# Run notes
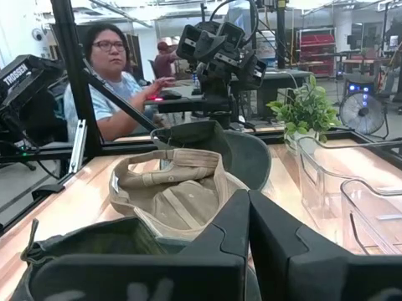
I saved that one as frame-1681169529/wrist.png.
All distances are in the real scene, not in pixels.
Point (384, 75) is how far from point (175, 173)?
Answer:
roughly 4609 mm
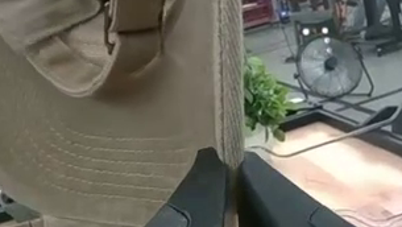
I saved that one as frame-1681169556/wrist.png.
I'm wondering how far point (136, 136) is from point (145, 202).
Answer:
25 mm
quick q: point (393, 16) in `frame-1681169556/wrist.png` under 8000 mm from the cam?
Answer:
yep
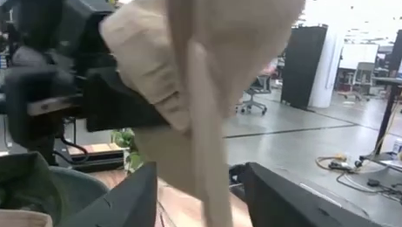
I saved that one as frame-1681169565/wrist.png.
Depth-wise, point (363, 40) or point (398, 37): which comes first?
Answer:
Point (398, 37) is closer.
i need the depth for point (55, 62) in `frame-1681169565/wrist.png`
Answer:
Depth: 259 mm.
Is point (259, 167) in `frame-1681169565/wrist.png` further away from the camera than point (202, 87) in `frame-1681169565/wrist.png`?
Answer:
nope
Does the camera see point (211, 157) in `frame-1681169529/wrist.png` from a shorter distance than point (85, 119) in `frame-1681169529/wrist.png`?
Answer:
yep
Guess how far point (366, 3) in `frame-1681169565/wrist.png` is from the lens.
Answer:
The camera is 5311 mm from point (366, 3) in `frame-1681169565/wrist.png`.
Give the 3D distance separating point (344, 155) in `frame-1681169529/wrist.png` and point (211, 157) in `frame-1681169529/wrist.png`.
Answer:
That's roughly 349 mm.
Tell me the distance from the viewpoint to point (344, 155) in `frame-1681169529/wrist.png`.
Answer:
624 mm or so.
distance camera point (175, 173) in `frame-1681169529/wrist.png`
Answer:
The camera is 498 mm from point (175, 173) in `frame-1681169529/wrist.png`.
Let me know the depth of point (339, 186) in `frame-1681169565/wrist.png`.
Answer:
Close to 2770 mm.
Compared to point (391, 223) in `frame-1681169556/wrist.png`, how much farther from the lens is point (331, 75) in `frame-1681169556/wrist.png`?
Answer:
by 3124 mm
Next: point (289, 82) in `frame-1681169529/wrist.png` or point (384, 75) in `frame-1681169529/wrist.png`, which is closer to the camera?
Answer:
Going with point (289, 82) in `frame-1681169529/wrist.png`.
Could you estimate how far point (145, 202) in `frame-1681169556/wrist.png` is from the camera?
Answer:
Roughly 161 mm from the viewpoint.
